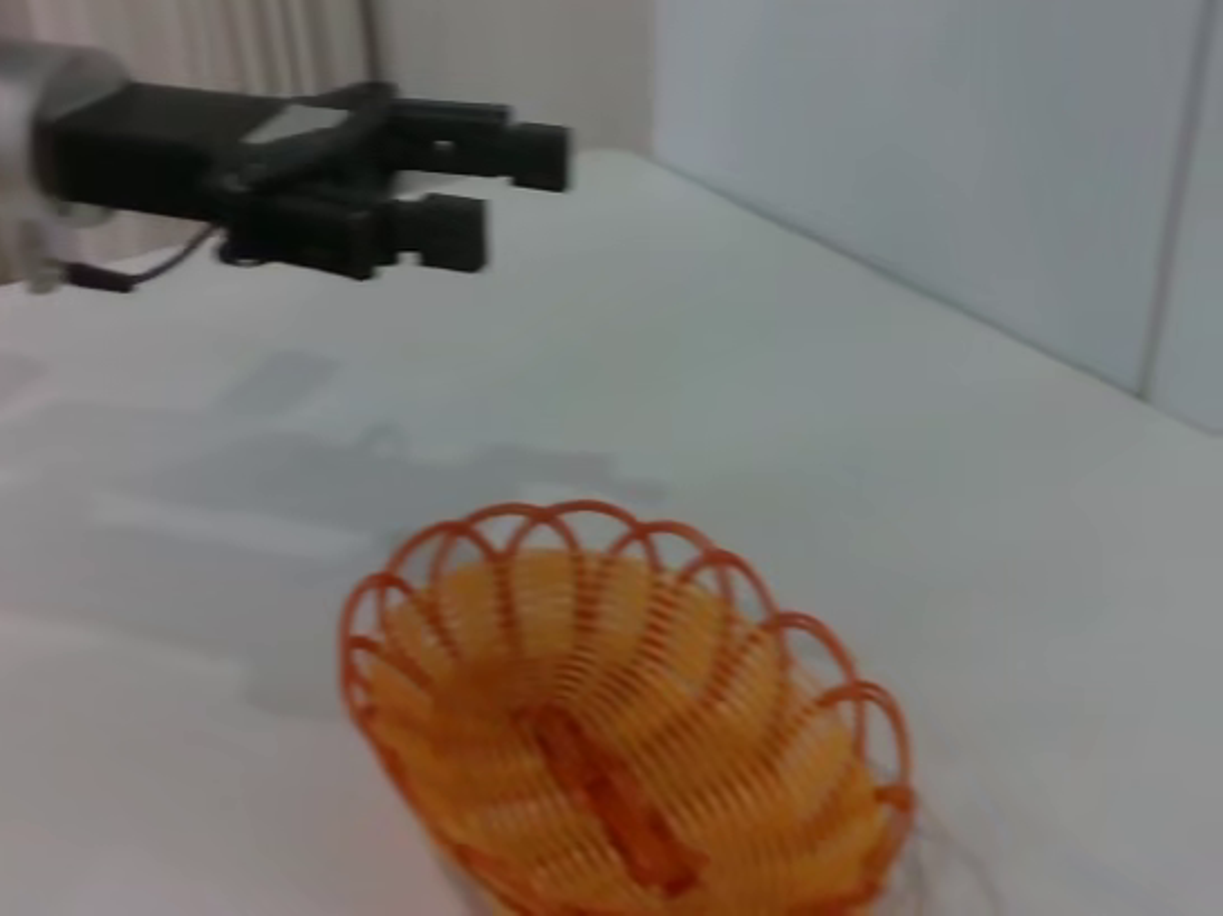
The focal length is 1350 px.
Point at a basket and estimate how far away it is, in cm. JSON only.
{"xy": [603, 720], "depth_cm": 40.3}
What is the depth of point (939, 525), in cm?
48.6
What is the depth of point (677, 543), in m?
0.48
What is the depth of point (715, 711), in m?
0.39
